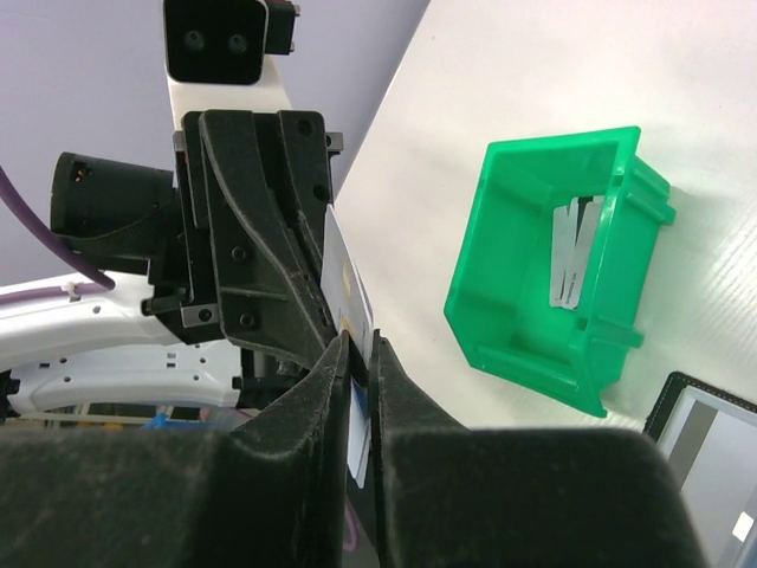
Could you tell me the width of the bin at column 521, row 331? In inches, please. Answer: 5.1in
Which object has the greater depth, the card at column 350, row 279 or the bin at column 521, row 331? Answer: the bin
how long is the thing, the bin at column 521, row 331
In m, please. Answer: 0.185m
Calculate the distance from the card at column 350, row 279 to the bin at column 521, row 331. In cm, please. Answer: 28.3cm
